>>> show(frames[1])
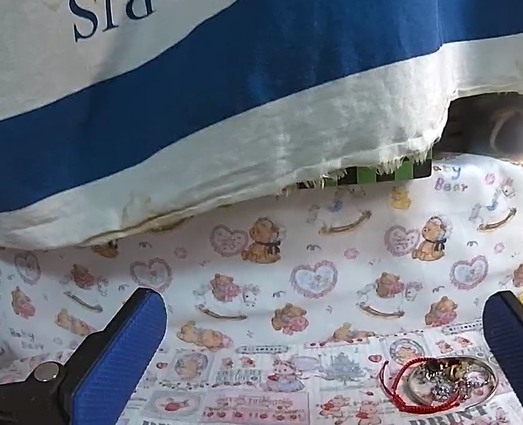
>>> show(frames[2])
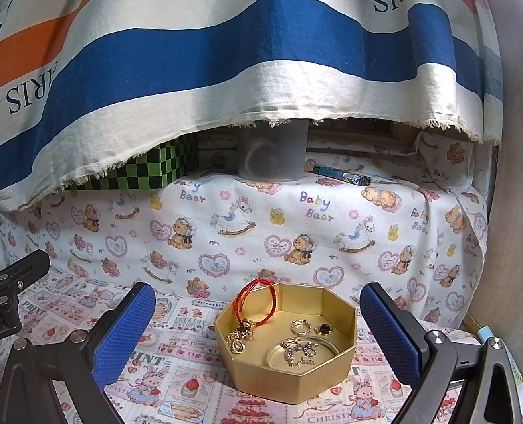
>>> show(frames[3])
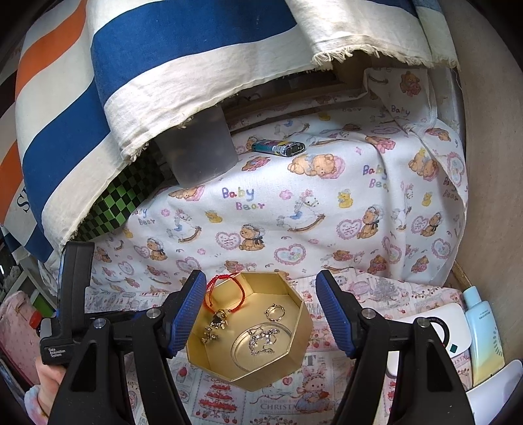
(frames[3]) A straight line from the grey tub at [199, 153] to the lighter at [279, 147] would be 8.0 cm long.
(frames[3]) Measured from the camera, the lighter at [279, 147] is 18.5 cm away.
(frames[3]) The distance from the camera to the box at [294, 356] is 13.1 cm.
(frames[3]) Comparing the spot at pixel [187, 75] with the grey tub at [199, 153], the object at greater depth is the grey tub at [199, 153].
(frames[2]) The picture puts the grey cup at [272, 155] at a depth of 25.0 cm.
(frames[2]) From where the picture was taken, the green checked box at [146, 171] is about 21.9 cm away.
